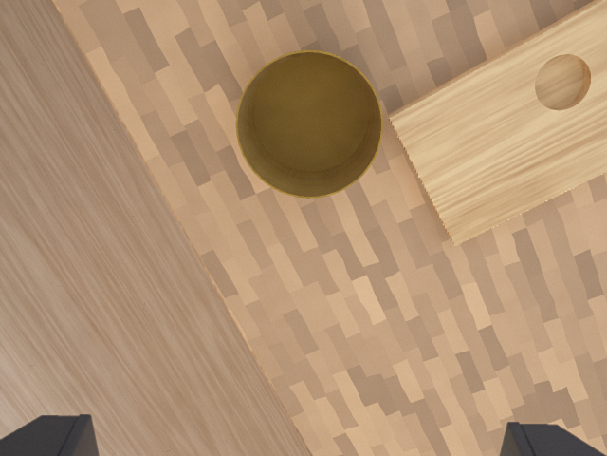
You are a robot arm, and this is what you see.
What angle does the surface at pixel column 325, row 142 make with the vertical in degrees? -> 90
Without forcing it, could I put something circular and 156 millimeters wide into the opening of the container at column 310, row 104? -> no
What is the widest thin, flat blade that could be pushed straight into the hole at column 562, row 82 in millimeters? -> 33
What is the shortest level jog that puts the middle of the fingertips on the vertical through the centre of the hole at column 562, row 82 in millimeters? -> 154
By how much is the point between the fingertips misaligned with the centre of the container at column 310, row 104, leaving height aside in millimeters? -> 17
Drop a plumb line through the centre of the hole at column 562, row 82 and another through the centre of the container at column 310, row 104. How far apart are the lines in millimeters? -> 155
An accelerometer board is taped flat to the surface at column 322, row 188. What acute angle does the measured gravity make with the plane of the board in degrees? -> 3
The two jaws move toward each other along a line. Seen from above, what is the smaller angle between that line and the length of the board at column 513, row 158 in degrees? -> 31
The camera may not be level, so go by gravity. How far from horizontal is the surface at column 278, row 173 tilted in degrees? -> 85
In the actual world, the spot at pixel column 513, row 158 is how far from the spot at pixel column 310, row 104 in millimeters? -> 134
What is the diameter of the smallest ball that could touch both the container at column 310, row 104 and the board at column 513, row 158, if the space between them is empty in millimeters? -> 10
